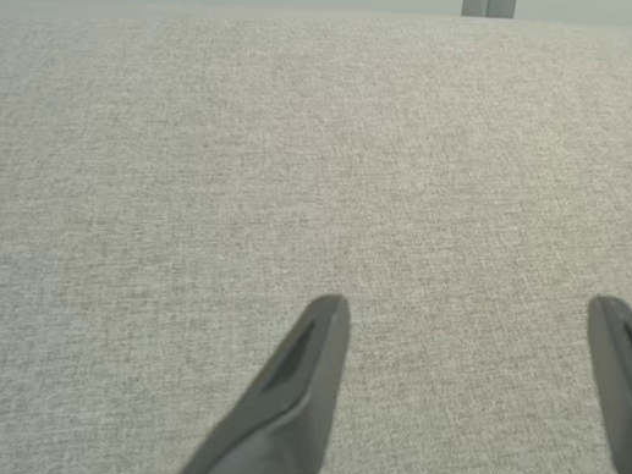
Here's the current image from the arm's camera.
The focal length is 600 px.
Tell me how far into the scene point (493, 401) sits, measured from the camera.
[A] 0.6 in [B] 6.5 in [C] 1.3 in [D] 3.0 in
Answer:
[B] 6.5 in
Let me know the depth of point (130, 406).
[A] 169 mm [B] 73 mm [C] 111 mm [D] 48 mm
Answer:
[A] 169 mm
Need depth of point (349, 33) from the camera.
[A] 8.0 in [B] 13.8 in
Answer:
[B] 13.8 in
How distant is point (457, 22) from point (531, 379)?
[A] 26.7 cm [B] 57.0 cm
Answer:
[A] 26.7 cm
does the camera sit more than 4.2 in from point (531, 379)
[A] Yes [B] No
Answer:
[A] Yes
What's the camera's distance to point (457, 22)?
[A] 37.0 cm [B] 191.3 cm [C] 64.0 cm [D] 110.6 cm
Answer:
[A] 37.0 cm
